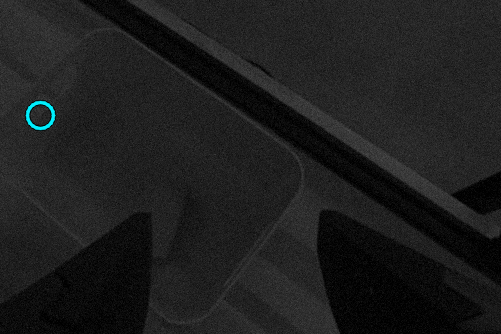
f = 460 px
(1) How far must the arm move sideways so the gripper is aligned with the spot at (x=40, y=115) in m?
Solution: Roughly 0.133 m left for the spot at (x=40, y=115).
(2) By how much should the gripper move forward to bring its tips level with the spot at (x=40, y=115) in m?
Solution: The spot at (x=40, y=115) is 0.247 m ahead.
